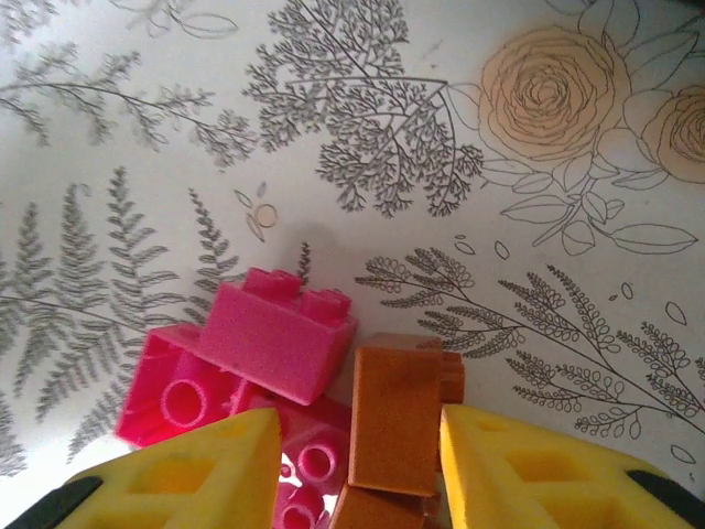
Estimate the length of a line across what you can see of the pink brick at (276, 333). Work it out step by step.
True span ≈ 3.0 cm
Endpoints: (256, 383), (299, 279)
Apparent span = √((299 − 256)² + (383 − 279)²) = 113 px
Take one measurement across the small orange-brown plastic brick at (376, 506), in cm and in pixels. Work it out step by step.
True span ≈ 1.9 cm
Endpoints: (336, 506), (421, 506)
Apparent span = 421 − 336 = 85 px
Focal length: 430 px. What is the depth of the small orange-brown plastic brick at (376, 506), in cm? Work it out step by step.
Distance from the camera = focal length × true span / apparent span = 430 × 1.9 / 85 = 9.6 cm
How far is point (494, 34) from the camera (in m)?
0.125
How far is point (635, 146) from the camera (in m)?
0.117
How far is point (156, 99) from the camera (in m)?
0.146
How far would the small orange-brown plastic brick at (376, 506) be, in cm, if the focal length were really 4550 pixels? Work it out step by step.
Distance from the camera = focal length × true span / apparent span = 4550 × 1.9 / 85 = 101.7 cm
